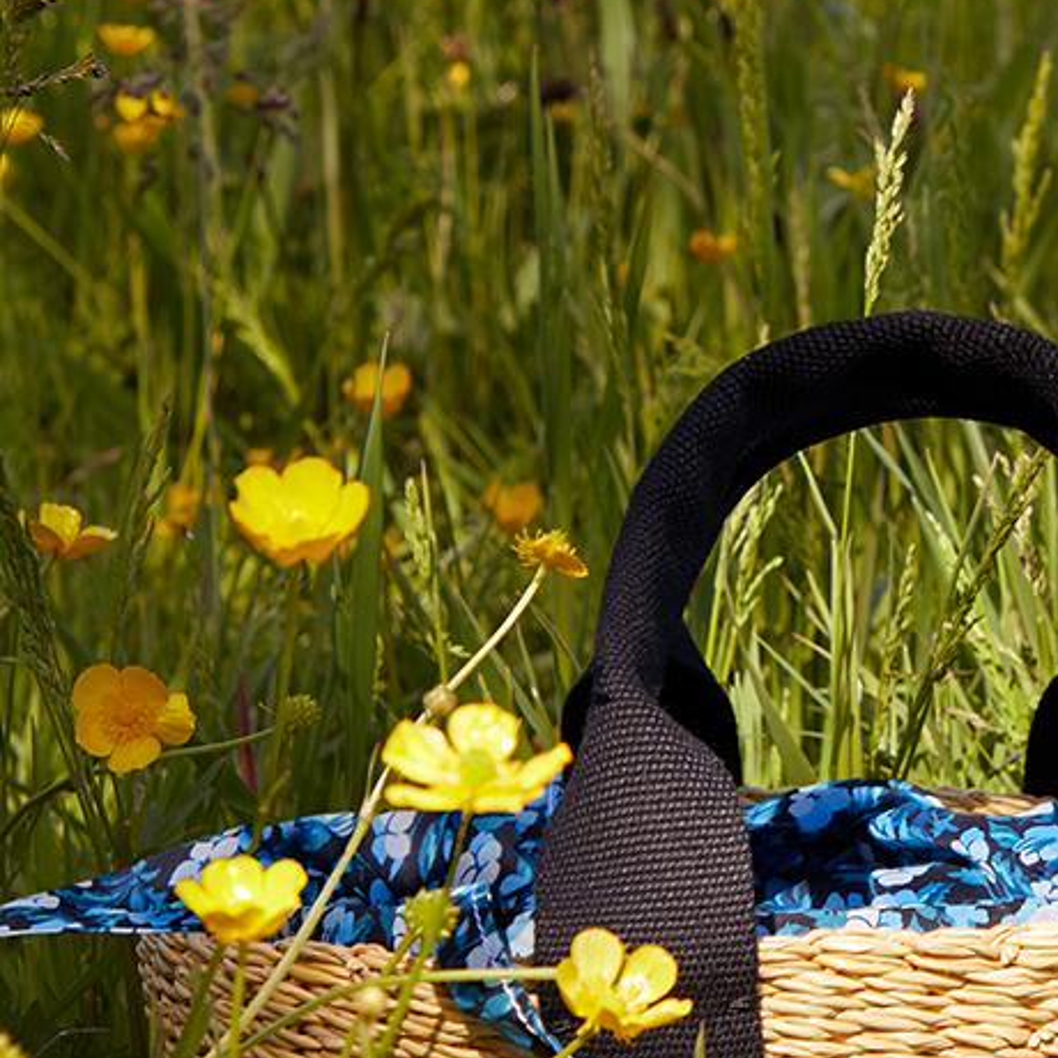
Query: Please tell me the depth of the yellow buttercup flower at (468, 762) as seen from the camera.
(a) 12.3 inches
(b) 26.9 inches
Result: b
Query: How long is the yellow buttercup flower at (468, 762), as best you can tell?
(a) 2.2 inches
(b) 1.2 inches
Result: b
